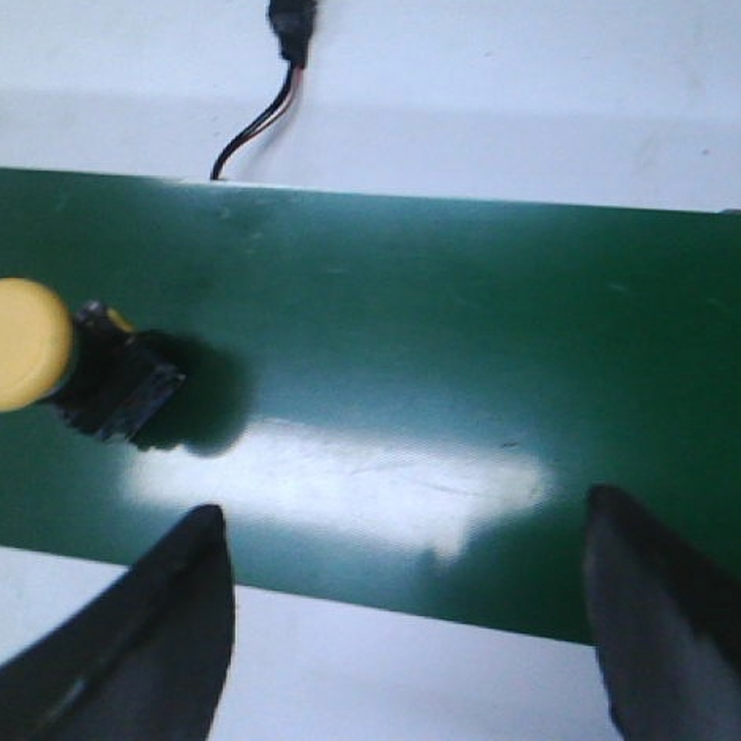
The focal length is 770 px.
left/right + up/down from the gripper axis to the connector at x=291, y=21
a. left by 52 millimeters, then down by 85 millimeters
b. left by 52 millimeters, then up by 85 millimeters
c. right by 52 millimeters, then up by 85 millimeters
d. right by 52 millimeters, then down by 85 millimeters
b.
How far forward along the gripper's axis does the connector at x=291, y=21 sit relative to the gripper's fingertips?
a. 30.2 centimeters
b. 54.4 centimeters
a.
